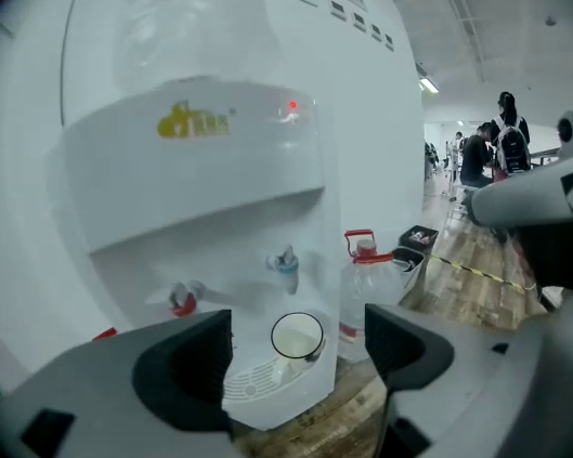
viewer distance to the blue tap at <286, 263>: 16.3cm.
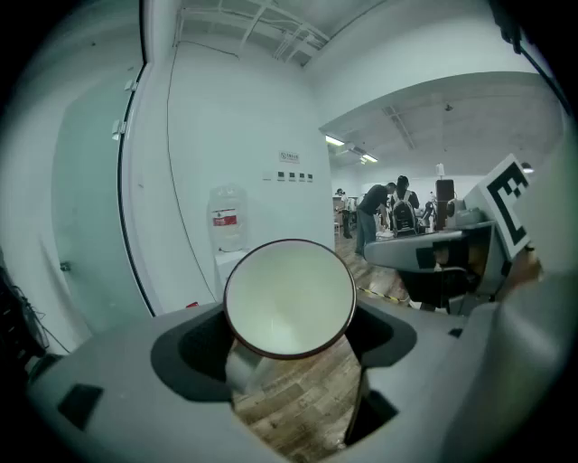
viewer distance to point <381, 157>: 454.5cm.
